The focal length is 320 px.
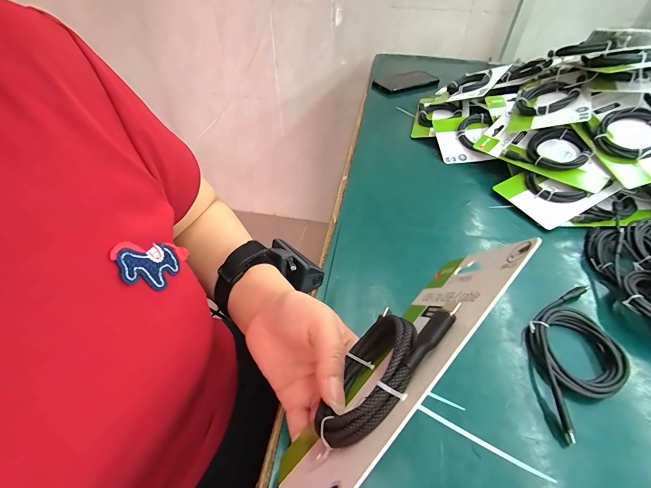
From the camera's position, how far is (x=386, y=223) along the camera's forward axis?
0.741 meters

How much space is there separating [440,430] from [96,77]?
34.9 centimetres

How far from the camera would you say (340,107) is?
1.135 meters

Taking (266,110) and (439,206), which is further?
(266,110)

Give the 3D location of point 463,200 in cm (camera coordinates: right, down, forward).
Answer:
(23.4, -7.4, 54.4)

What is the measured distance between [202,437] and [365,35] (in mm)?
1107

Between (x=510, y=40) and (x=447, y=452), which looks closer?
(x=447, y=452)

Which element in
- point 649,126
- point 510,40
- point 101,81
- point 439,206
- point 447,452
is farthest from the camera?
point 510,40

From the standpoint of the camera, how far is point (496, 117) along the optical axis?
0.552 m

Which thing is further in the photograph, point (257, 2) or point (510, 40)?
point (257, 2)

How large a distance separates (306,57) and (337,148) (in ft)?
1.036

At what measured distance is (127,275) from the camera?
0.619 feet

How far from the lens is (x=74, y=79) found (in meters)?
0.184

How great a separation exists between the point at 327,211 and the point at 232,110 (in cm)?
53.5

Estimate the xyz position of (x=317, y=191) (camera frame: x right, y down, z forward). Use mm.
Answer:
(-31, -213, 1298)

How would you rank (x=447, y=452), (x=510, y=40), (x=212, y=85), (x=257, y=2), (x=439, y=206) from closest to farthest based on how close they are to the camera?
(x=447, y=452)
(x=439, y=206)
(x=510, y=40)
(x=257, y=2)
(x=212, y=85)

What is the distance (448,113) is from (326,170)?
0.664m

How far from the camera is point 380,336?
20.5 cm

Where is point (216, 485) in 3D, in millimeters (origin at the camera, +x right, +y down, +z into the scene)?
(-120, 266, 353)

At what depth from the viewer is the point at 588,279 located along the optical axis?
1.252 ft

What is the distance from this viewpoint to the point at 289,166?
4.244 ft

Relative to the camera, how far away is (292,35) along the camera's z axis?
104.7 cm

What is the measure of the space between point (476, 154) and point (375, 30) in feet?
2.166
